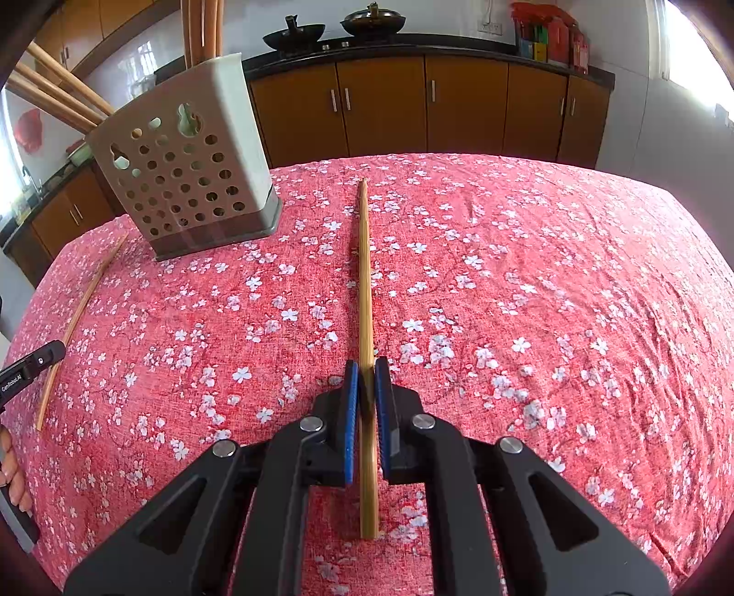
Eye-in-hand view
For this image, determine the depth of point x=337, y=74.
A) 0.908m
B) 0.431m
A)

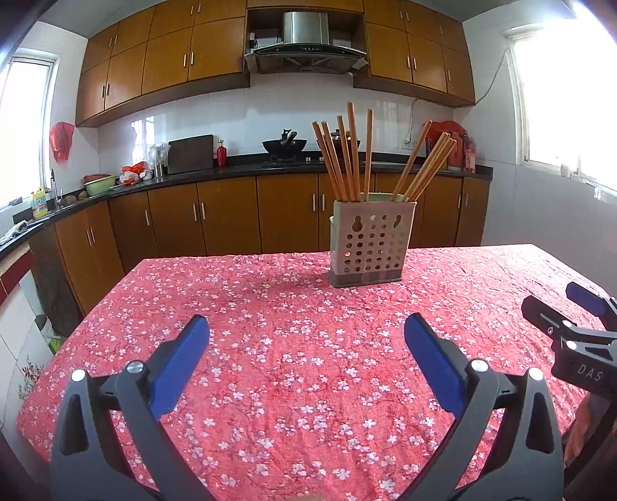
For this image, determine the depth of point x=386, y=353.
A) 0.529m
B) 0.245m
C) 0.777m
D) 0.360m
B)

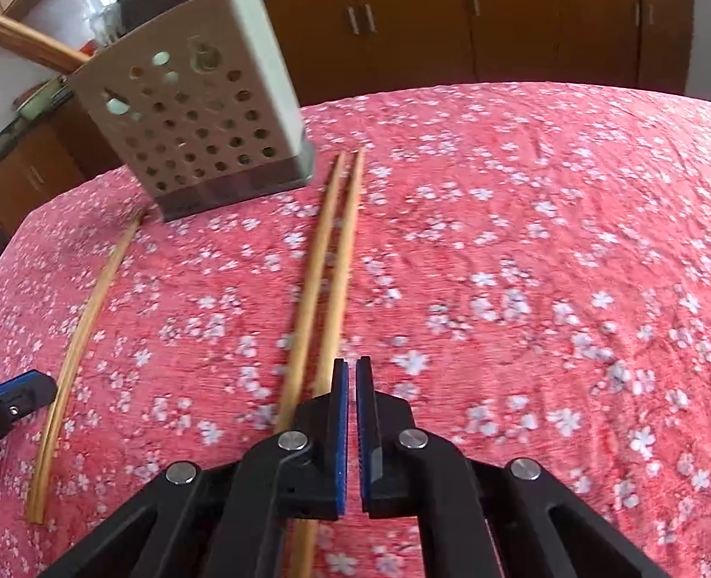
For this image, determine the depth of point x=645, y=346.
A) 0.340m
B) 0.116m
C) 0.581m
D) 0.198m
B)

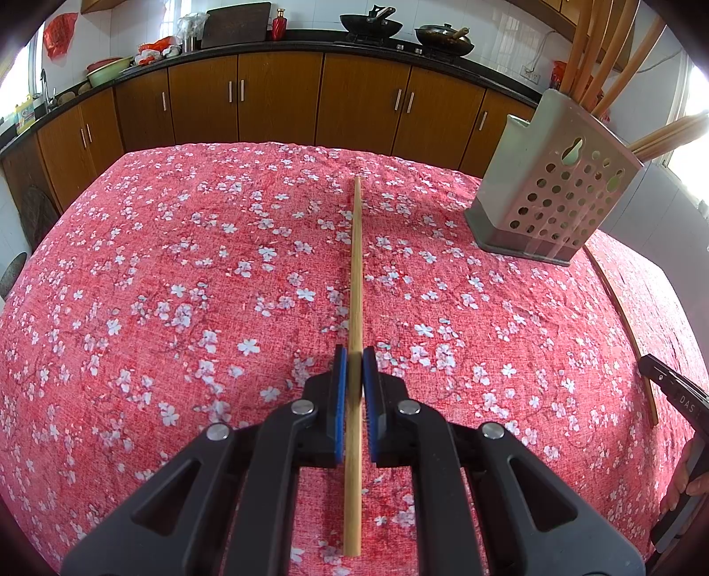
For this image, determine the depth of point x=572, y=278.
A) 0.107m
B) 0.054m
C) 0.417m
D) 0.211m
D)

